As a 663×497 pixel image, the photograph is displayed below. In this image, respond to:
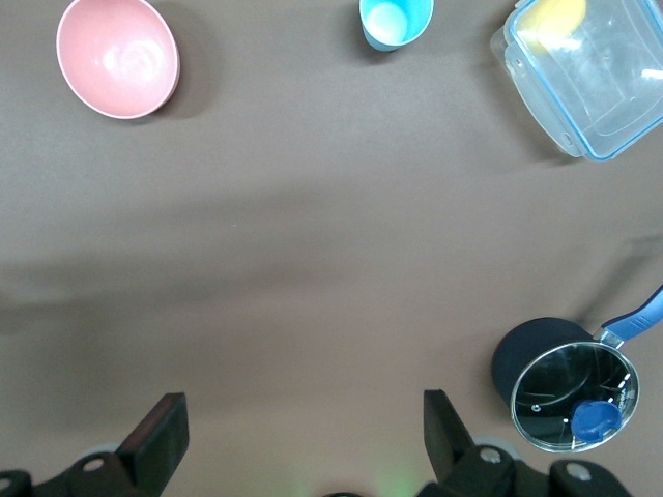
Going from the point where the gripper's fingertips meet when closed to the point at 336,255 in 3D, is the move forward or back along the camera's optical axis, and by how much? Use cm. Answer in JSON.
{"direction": "forward", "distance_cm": 40.7}

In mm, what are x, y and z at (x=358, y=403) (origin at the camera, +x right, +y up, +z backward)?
(40, -244, -638)

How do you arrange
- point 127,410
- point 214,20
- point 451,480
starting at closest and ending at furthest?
point 451,480 < point 214,20 < point 127,410

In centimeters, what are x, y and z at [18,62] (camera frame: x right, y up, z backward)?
(-39.7, 23.6, -50.0)

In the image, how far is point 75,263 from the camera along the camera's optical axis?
1.876ft

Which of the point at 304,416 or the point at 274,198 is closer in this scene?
the point at 274,198

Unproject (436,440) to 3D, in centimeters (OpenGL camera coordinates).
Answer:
(3.4, -6.3, -13.1)

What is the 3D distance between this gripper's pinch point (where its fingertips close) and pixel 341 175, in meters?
0.411

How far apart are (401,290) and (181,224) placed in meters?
0.326

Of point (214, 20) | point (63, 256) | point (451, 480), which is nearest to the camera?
point (451, 480)

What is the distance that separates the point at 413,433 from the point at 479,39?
58.8cm

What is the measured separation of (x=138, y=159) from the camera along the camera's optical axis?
53.3cm

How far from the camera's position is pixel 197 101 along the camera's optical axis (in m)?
0.515

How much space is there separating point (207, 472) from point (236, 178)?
0.499 metres

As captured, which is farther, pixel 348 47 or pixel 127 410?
pixel 127 410

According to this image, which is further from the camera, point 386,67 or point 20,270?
point 20,270

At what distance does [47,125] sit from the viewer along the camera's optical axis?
1.708 feet

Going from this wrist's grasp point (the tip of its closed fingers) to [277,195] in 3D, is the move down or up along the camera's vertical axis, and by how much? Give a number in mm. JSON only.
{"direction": "up", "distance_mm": 135}

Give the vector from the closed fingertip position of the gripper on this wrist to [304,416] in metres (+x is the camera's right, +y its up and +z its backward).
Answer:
(-0.038, -0.209, -0.480)

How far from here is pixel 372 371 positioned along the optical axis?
0.622 meters

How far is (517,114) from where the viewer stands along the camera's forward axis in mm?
521

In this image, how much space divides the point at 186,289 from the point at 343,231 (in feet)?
0.798

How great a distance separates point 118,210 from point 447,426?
554 mm

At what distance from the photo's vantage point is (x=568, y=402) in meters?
0.605

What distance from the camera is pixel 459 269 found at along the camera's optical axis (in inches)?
22.77

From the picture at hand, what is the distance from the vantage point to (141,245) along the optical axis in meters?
0.565

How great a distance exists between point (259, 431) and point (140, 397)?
19.7 centimetres
